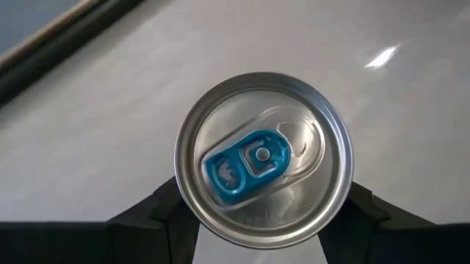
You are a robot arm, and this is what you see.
Could a parallel gripper set to 30 millimeters close around the can at (266, 204)?
no
Please tell me the depth of the can at (266, 204) as seen from the camera. Measure in millimeters. A rough figure will do.
approximately 75 millimeters
